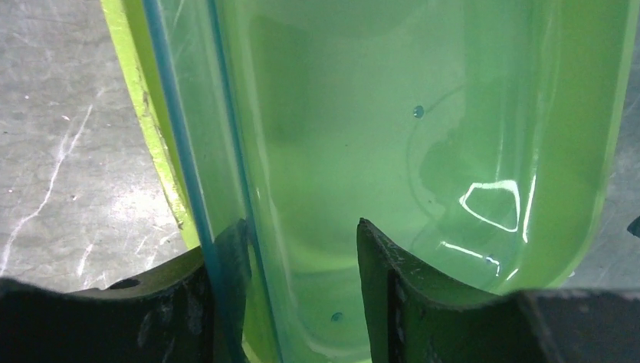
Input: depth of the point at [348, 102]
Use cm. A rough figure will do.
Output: Roughly 24 centimeters.
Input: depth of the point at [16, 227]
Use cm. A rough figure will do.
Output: Roughly 22 centimeters.
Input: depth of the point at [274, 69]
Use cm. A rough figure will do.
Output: Roughly 22 centimeters.
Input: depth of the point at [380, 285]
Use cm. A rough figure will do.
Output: Roughly 9 centimeters.
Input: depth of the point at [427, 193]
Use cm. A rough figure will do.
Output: Roughly 28 centimeters.
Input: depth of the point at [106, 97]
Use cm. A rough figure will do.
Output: Roughly 21 centimeters.
